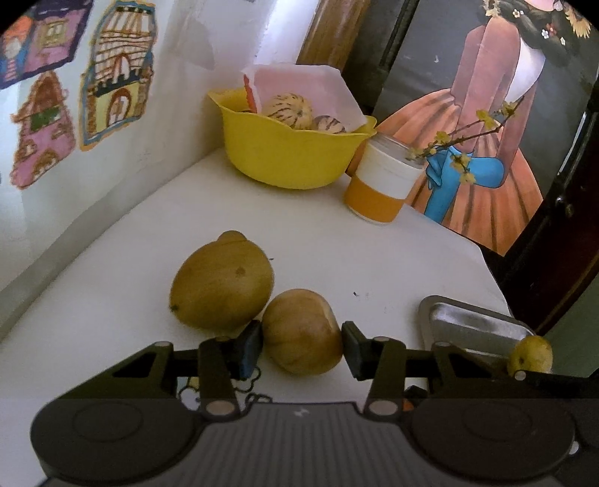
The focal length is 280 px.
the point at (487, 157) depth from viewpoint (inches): 23.0
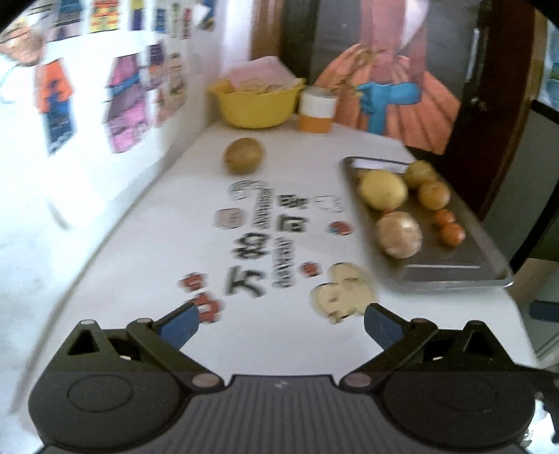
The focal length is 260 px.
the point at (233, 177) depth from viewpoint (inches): 14.6
